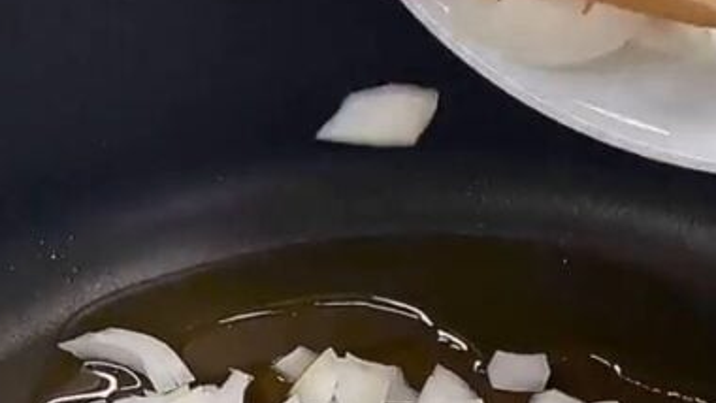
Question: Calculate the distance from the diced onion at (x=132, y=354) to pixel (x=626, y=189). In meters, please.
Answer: 0.083

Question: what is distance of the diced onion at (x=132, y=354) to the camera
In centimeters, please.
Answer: 40.6

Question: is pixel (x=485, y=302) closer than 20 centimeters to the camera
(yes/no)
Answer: no

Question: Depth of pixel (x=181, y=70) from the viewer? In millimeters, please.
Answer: 414

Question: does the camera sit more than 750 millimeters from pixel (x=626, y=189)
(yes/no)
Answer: no

